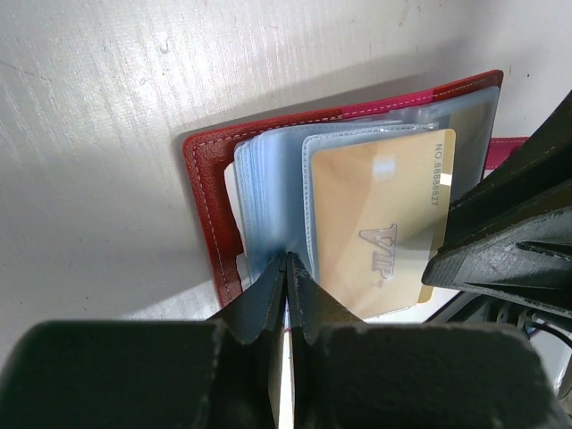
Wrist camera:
**Which is the more distant of the spot at pixel column 85, row 138 and the tan card near column 380, row 228?
(A) the spot at pixel column 85, row 138
(B) the tan card near column 380, row 228**
(B) the tan card near column 380, row 228

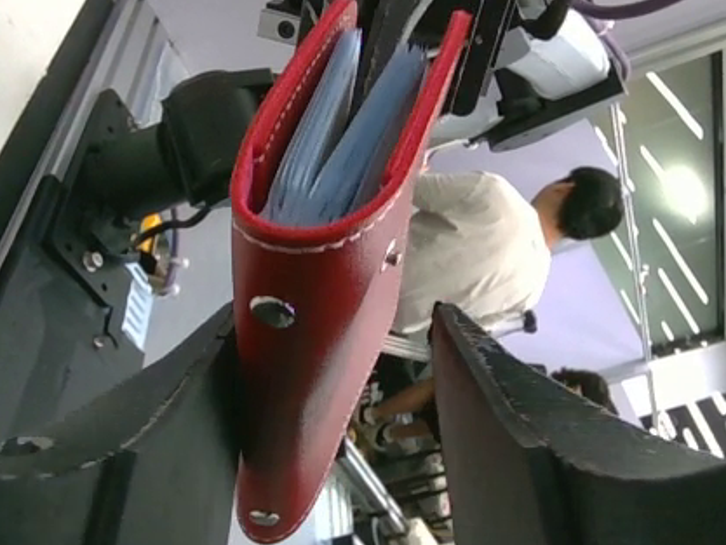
**Which is the more distant of the spot at pixel column 702, row 77 and the card holder near column 317, row 314?
(A) the card holder near column 317, row 314
(B) the spot at pixel column 702, row 77**
(B) the spot at pixel column 702, row 77

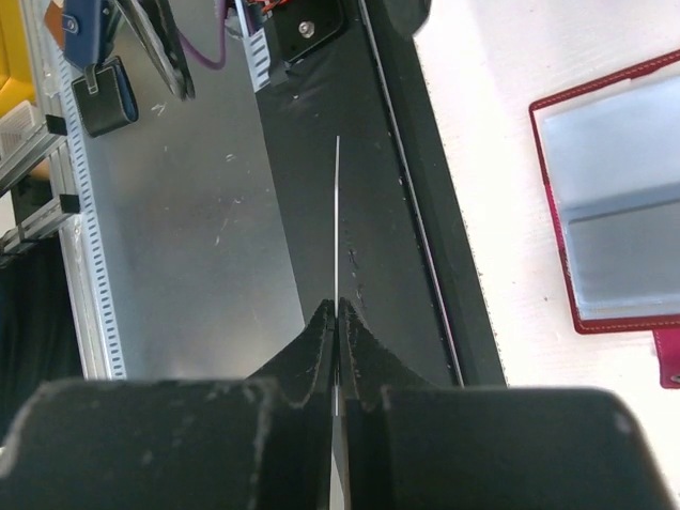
**Which is the more distant of the spot at pixel column 32, row 249 and the thin credit card near column 338, row 212?
(A) the spot at pixel column 32, row 249
(B) the thin credit card near column 338, row 212**
(A) the spot at pixel column 32, row 249

